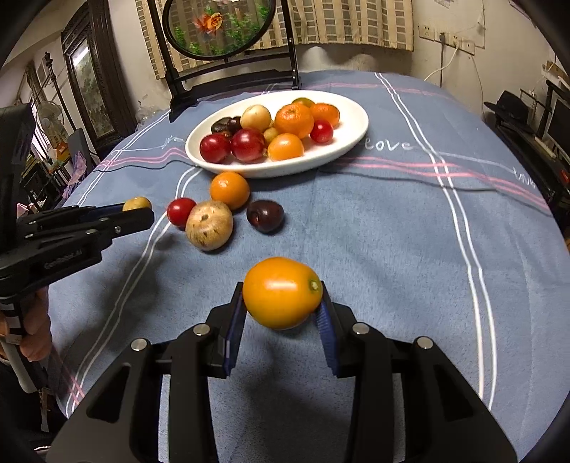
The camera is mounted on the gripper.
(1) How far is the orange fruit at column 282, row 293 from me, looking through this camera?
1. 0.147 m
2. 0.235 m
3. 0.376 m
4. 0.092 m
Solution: 4
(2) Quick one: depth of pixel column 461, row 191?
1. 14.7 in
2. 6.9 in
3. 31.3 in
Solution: 2
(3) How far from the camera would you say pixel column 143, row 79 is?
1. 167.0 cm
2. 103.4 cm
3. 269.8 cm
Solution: 2
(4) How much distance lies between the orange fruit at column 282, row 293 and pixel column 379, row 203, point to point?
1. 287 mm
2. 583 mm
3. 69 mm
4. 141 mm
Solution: 4
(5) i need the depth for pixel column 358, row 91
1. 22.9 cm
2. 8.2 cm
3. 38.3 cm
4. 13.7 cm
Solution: 3
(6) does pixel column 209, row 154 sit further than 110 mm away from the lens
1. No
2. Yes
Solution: 2
